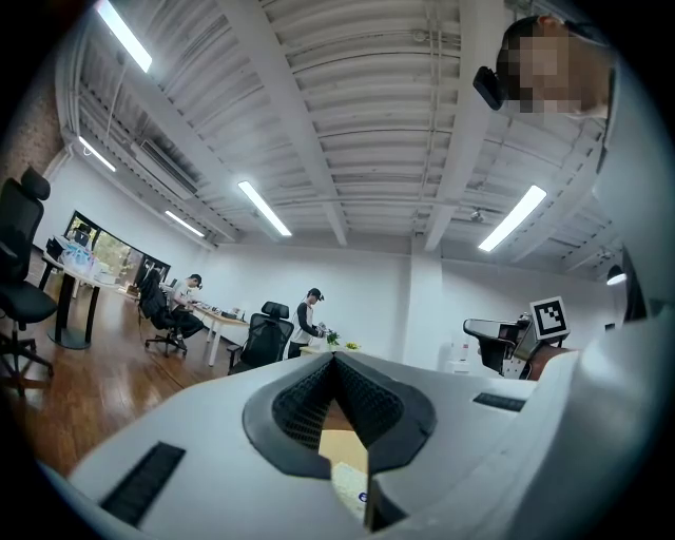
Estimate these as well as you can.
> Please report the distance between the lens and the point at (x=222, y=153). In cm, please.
168.2 cm
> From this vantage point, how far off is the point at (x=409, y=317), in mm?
2208 mm
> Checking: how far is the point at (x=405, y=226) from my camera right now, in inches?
99.4 in
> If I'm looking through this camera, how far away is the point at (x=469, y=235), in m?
2.252 m
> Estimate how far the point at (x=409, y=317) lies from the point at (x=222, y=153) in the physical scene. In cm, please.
364.1 cm
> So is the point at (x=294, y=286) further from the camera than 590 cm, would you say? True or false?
false
